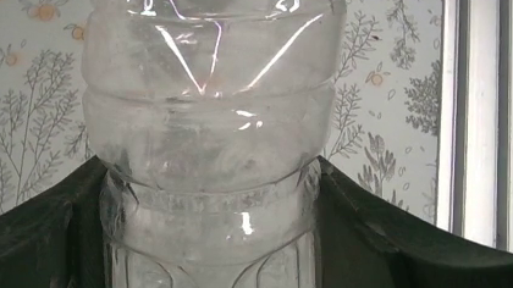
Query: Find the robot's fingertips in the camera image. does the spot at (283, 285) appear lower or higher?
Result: Lower.
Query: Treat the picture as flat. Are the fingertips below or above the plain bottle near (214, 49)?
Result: Below.
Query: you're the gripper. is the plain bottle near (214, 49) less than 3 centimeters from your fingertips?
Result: No.
